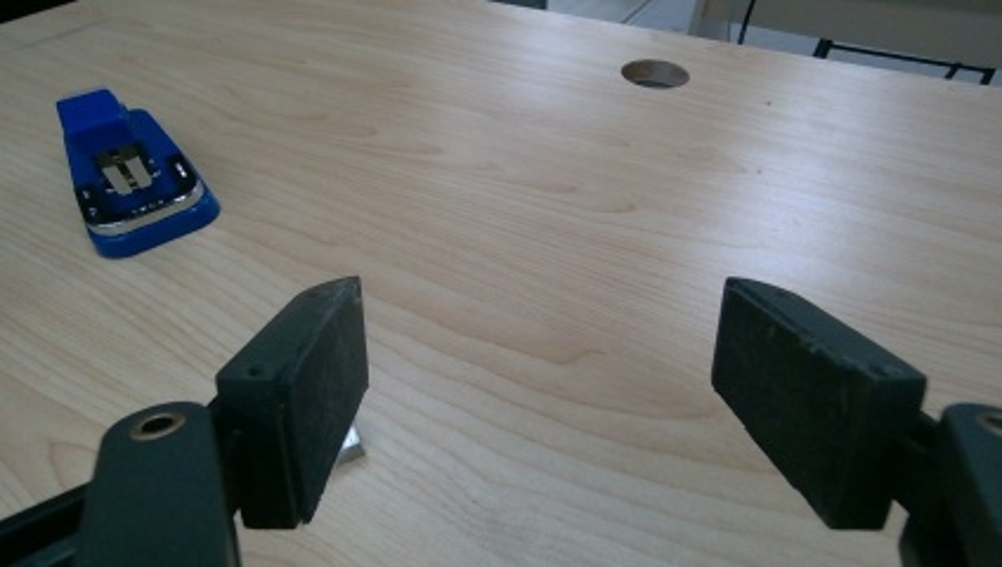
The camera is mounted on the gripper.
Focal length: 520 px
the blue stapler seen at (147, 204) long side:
7.4 cm
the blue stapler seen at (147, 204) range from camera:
24.8 cm
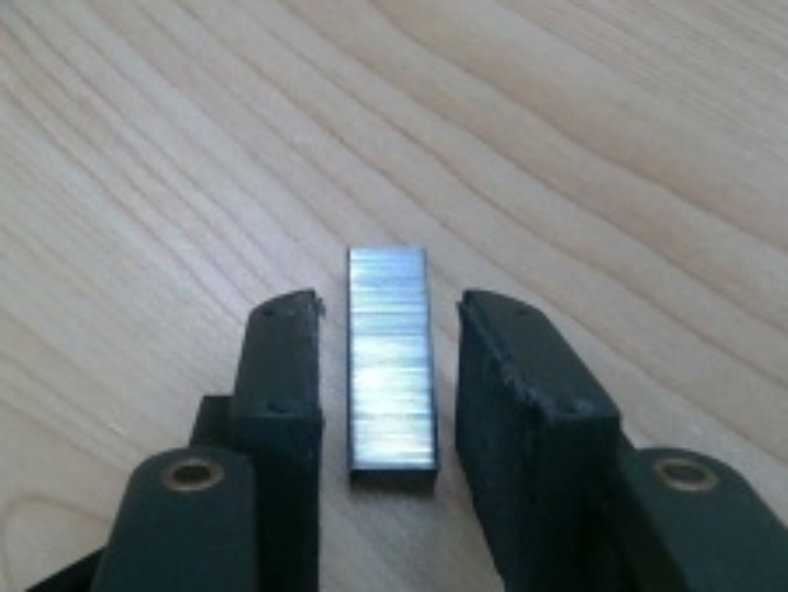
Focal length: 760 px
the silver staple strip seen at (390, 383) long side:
2.9 cm
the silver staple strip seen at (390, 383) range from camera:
9.6 cm
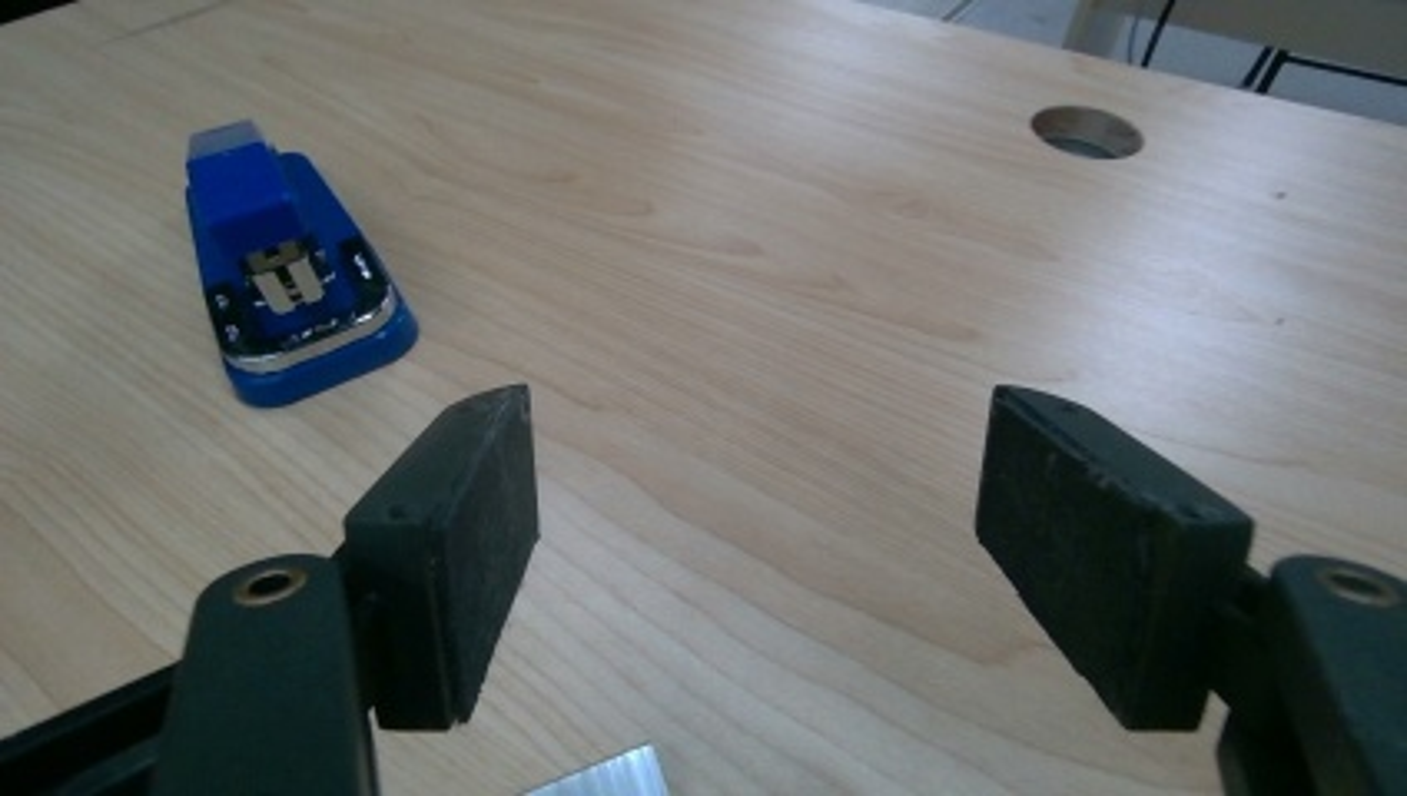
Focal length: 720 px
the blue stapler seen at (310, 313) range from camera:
22.4 cm
